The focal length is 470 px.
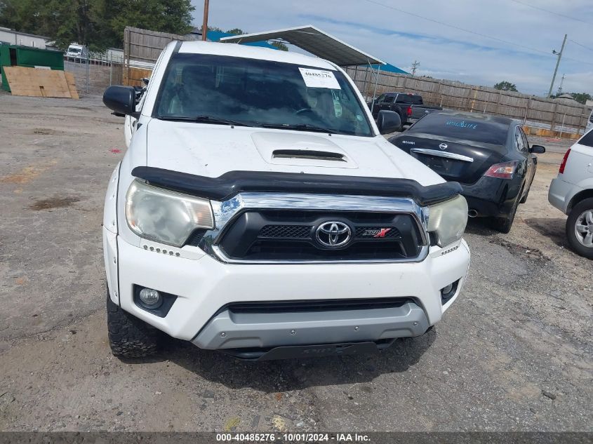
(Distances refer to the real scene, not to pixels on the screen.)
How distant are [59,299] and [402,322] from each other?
2.52 meters

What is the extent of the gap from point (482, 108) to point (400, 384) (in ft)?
96.7

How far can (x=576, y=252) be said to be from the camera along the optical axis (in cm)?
600

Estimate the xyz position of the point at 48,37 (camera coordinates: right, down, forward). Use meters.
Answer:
(-31.03, -23.12, 59.31)

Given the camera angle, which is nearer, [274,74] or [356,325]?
[356,325]

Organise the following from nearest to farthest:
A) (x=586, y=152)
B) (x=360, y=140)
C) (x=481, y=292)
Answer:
(x=360, y=140) < (x=481, y=292) < (x=586, y=152)

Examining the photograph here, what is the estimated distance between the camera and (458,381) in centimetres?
303

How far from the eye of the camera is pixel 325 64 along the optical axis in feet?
14.3

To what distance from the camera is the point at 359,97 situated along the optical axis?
4145 mm

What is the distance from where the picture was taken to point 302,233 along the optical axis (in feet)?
7.47

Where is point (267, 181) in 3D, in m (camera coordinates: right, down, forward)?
(-0.14, -0.19, 2.21)

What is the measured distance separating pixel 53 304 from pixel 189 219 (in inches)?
72.9

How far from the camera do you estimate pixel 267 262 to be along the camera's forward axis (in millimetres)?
2223

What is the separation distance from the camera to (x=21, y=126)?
35.5 feet

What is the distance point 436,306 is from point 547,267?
358 cm

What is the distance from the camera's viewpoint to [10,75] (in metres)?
17.4

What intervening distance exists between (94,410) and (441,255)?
6.65 feet

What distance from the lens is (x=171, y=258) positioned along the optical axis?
7.26ft

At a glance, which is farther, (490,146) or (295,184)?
(490,146)

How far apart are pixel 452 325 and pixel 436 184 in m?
1.52

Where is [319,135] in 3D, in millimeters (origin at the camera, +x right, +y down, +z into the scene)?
(166, -624, 3396)

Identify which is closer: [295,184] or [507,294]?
[295,184]

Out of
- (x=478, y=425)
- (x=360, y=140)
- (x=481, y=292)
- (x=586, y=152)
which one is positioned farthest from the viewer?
(x=586, y=152)
